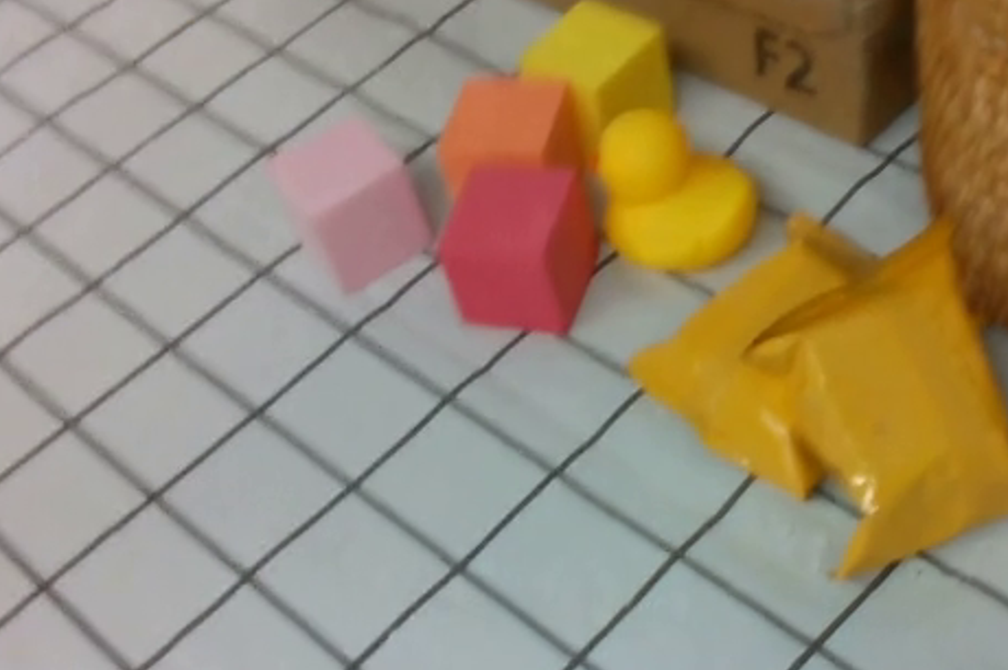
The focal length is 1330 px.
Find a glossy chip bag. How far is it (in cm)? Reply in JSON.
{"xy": [901, 410], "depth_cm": 33.5}
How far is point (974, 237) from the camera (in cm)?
38.5
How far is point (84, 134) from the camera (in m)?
0.522
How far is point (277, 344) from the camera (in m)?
0.439
